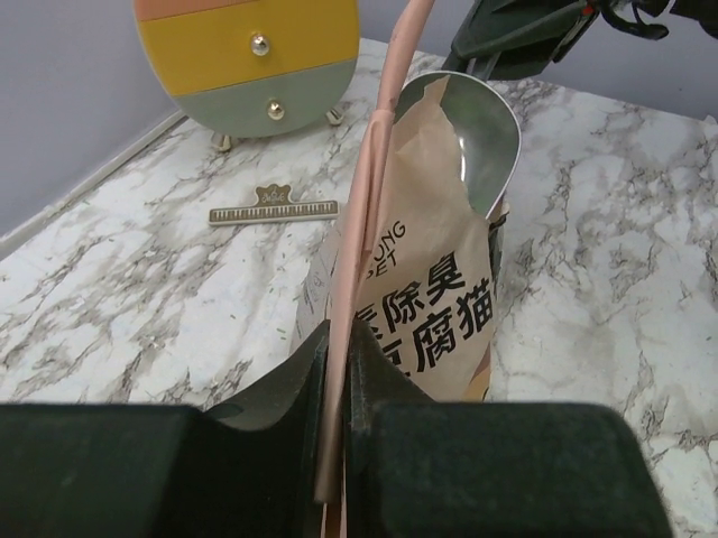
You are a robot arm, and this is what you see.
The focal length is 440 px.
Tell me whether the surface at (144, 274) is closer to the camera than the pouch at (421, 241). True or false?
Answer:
false
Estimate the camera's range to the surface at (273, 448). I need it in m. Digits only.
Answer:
0.056
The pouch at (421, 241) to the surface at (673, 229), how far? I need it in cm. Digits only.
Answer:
39.8
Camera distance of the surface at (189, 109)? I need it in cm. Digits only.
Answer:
50.4
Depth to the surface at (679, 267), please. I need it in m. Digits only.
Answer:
0.428
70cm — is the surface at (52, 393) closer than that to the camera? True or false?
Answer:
true
